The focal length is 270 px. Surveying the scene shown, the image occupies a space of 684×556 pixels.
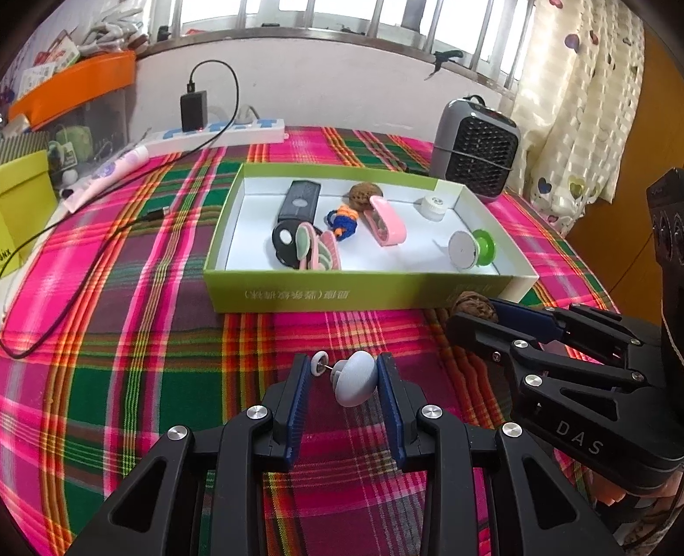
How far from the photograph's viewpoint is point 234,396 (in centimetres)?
11.9

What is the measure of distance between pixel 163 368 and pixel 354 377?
10.7cm

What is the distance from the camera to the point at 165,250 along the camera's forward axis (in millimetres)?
183

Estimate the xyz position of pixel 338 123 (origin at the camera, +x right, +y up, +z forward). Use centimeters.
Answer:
(-0.7, 34.5, 53.2)

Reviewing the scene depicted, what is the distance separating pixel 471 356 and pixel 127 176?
1.472 feet

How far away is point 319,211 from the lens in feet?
0.783

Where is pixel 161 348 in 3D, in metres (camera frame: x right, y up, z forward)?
(-0.106, -0.040, 0.128)

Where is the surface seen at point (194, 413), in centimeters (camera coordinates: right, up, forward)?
(-7.4, -6.7, 10.8)

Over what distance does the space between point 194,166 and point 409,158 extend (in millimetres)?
331

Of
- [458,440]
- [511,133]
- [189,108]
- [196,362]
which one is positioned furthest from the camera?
[189,108]

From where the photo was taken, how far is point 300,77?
0.439 m

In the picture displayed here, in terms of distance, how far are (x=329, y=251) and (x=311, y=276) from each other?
3.8 centimetres

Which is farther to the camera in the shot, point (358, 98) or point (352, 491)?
point (358, 98)

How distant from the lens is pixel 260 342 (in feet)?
0.468

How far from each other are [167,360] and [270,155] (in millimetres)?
296

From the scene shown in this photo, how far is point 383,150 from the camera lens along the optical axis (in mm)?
418

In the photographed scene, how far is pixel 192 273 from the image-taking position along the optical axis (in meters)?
0.170

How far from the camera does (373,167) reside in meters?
0.348

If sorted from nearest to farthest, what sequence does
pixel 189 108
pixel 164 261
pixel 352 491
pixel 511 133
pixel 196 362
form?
pixel 352 491, pixel 196 362, pixel 164 261, pixel 511 133, pixel 189 108

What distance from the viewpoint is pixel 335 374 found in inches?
4.17

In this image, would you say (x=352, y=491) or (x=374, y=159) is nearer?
(x=352, y=491)

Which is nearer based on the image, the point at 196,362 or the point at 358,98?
the point at 196,362

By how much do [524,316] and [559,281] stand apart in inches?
7.51
